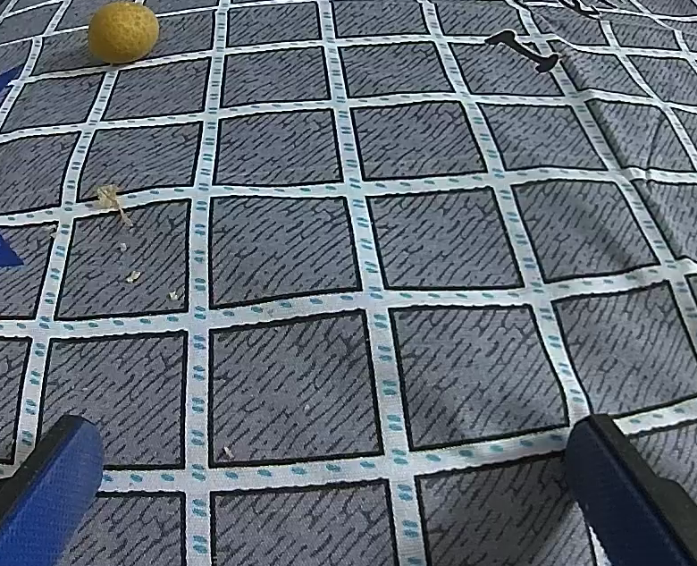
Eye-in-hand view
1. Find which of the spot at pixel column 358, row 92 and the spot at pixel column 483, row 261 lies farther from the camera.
the spot at pixel column 358, row 92
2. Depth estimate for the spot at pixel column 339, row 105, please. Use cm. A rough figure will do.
17 cm
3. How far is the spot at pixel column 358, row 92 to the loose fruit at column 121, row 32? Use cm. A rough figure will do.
9 cm
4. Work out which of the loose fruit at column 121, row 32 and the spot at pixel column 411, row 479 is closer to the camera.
the spot at pixel column 411, row 479
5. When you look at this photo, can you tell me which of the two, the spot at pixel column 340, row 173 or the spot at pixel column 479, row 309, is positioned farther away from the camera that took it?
the spot at pixel column 340, row 173
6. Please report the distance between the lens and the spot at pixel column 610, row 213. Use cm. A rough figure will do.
15 cm
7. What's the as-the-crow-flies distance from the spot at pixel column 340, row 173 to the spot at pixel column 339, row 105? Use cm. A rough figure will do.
3 cm
